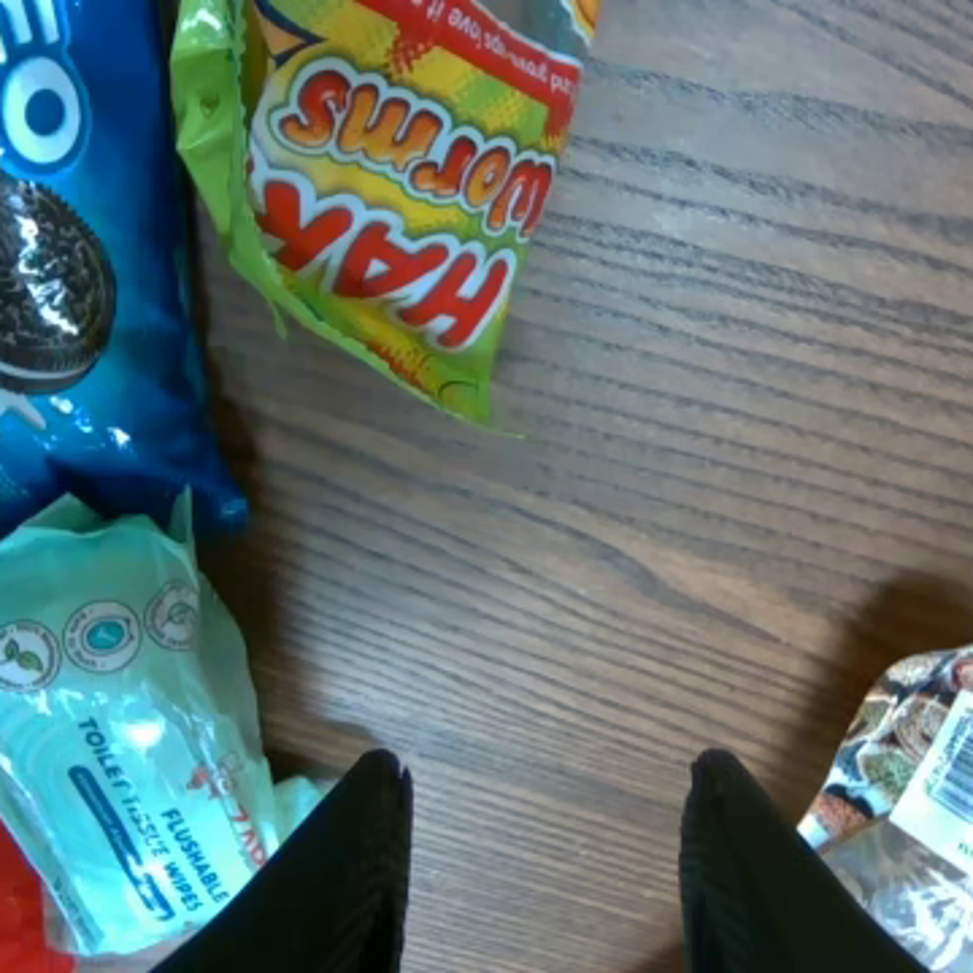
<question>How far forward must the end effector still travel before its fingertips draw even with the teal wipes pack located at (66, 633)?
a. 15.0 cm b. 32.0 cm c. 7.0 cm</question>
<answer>c.</answer>
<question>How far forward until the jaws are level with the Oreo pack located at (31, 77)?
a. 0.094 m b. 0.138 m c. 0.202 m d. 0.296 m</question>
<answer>a.</answer>
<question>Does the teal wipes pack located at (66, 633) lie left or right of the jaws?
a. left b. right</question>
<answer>a.</answer>
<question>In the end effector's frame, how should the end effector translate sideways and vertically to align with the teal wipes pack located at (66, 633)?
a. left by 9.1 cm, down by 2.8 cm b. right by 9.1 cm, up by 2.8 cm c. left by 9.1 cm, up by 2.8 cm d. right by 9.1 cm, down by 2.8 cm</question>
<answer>a.</answer>
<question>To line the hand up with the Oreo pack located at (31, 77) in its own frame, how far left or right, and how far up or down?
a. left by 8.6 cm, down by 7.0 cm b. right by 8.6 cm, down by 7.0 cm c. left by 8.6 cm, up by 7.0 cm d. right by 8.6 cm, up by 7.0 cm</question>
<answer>c.</answer>
